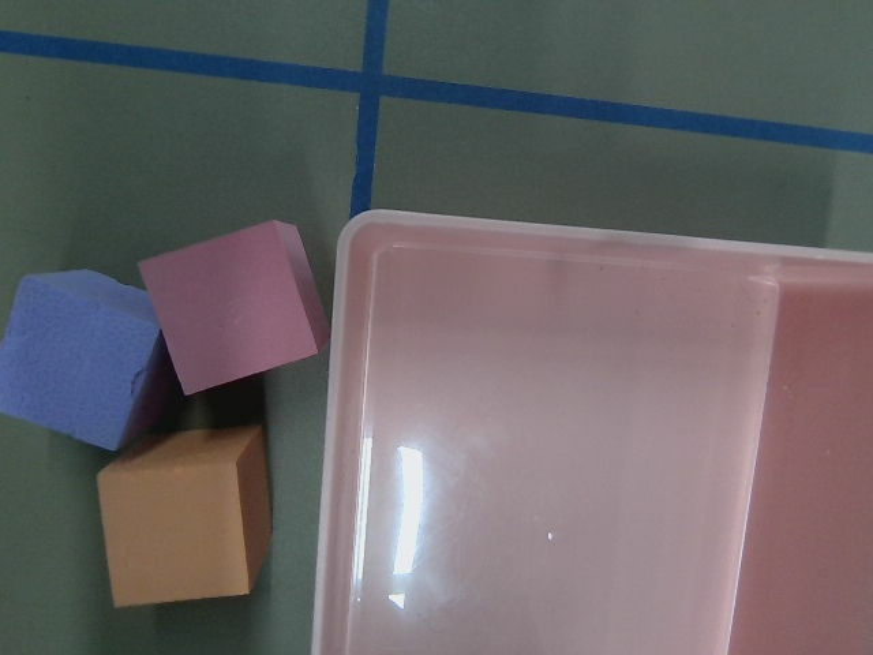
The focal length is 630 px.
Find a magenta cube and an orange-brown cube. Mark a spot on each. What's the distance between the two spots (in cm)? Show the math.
Magenta cube: pixel (231, 309), depth ≈ 26.3 cm
Orange-brown cube: pixel (184, 515), depth ≈ 27.5 cm
Offset across the image ≈ 9.3 cm
Depth offset = 27.5 - 26.3 = 1.2 cm
Distance = √(offset across the image² + depth offset²) = √(9.3² + 1.2²) = 9.4 cm
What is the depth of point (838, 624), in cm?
29.1
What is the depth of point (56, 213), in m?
0.309
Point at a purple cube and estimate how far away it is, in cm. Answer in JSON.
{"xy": [75, 358], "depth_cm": 26.3}
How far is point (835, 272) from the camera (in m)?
0.274
